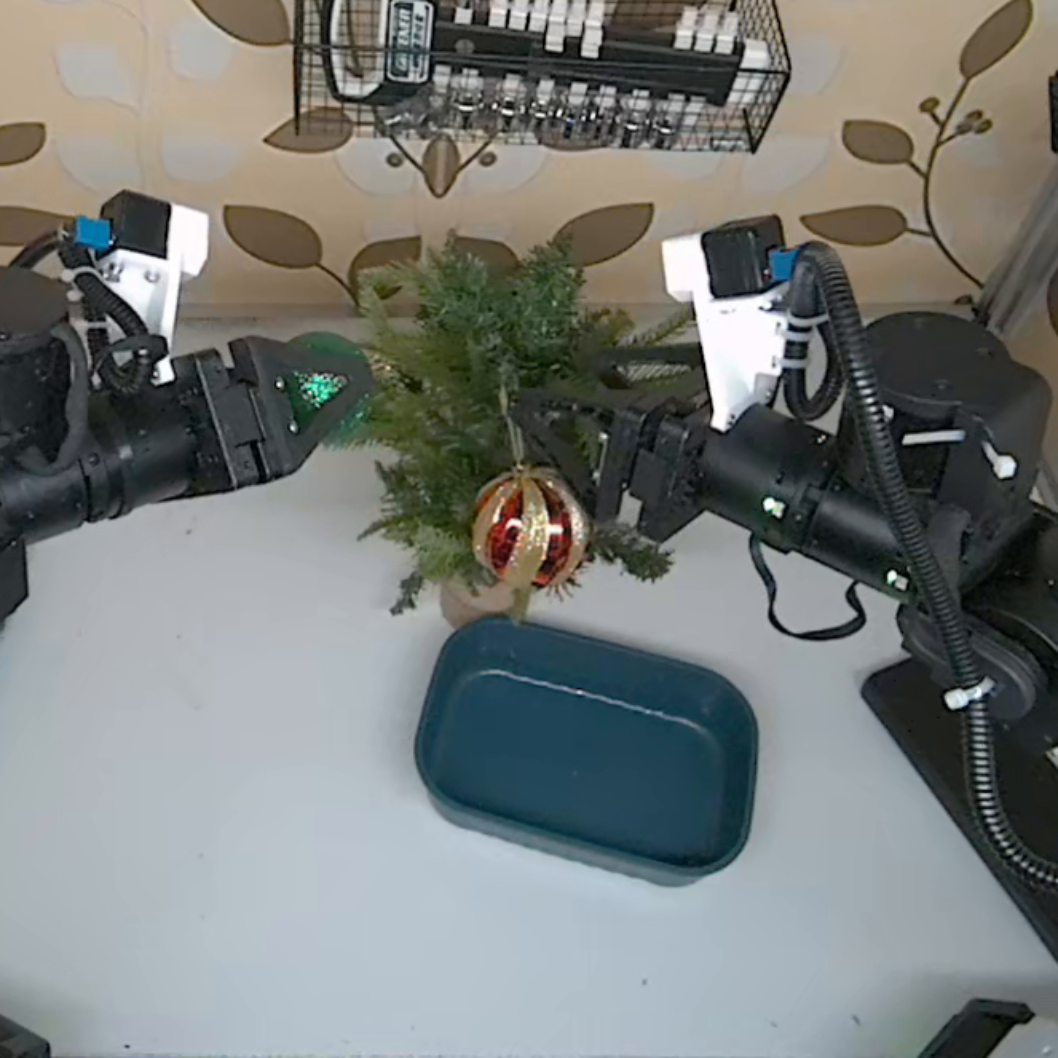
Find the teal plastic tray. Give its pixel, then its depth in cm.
(588, 749), 92.8 cm
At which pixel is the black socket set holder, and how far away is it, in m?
(544, 59), 0.852 m
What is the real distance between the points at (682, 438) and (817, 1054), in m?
0.53
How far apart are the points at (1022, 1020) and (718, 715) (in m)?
0.28
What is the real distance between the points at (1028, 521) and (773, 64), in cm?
45.8
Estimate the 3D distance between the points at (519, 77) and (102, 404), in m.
0.49
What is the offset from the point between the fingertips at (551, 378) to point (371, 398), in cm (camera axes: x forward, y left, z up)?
-3.5, 9.6, -1.1
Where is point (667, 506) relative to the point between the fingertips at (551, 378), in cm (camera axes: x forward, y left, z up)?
-8.0, -4.1, -6.2
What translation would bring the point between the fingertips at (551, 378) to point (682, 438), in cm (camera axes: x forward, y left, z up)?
-10.1, -4.2, -3.1
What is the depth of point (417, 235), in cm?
120.0
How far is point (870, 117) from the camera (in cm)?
109.0
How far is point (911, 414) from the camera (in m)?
0.44
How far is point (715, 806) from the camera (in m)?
0.89
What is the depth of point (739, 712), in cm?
89.8
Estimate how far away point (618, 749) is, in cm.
93.4
